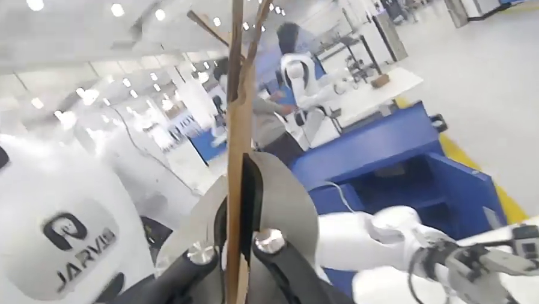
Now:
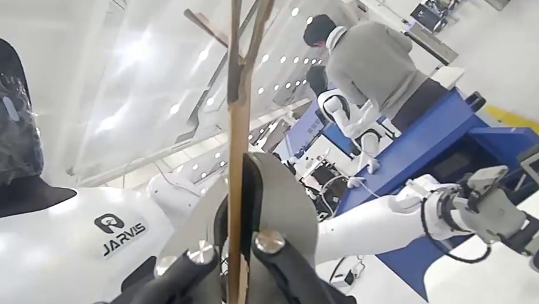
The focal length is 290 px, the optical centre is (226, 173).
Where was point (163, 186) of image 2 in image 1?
[128, 149]
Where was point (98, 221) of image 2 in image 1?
[49, 228]
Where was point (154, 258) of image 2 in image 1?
[122, 275]
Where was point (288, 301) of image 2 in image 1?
on the gripper
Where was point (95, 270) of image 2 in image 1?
out of view
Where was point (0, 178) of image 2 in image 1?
out of view
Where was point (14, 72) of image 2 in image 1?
out of view
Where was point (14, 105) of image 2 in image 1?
out of view
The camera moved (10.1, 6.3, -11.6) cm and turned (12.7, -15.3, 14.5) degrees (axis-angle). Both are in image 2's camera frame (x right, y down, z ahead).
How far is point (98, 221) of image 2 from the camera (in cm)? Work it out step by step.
Match in image 1: (49, 228)
Lens distortion: too large to triangulate
Depth ≈ 35.5 cm
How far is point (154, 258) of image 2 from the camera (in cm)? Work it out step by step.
Match in image 1: (122, 275)
Lens distortion: small
Without the rotation = (122, 275) rotated by (-12.7, 15.3, -14.5) degrees = (235, 363)
Shift in y = 363 − 258 = 105 px
Pixels from centre = 363 − 173 = 190 px
Depth = (focal length × move down − pixels from centre × move ahead) ÷ shift = (290 × 6.3 − 190 × (-11.6)) ÷ 105 = (1827 − (-2204)) ÷ 105 = 4031 ÷ 105 = 38.4 cm
